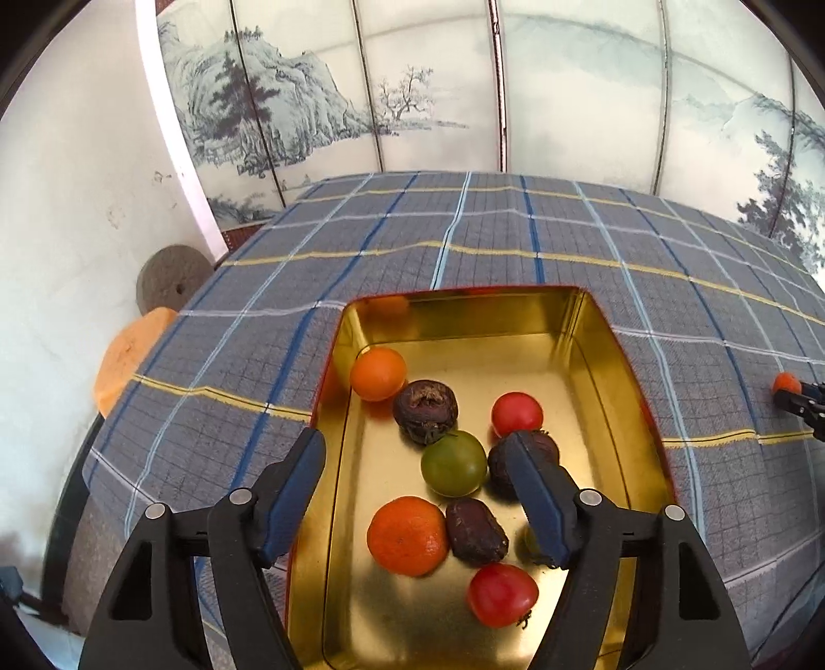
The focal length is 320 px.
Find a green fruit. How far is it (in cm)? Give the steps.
Location: (454, 464)
Edges: (427, 483), (483, 447)
Span in the image = √((483 − 427)² + (483 − 447)²) = 67 px
True span ≈ 3.4 cm
Distance = focal length × true span ÷ span in the image = 320 × 3.4 ÷ 67 = 16.2 cm
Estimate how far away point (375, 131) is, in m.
0.950
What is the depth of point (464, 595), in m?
0.126
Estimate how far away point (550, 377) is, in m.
0.212
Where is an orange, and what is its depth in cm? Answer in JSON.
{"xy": [408, 540], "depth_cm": 12.4}
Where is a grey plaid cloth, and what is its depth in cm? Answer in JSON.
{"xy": [683, 294], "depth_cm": 25.5}
